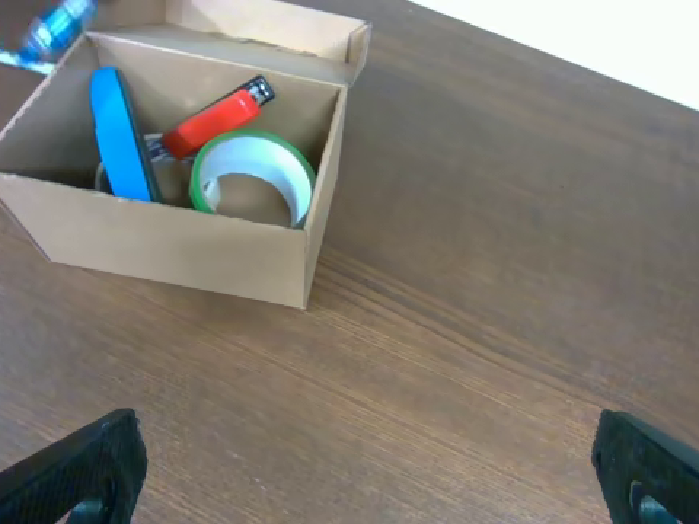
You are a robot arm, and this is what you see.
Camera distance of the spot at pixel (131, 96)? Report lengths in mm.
382 millimetres
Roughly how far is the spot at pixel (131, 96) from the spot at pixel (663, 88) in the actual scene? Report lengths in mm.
584 millimetres
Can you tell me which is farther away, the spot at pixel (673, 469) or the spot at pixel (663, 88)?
The spot at pixel (663, 88)
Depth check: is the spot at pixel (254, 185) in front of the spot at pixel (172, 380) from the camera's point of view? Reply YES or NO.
NO
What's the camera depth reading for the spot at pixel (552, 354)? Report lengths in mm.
362 millimetres
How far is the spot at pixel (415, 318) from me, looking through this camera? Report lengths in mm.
366 millimetres
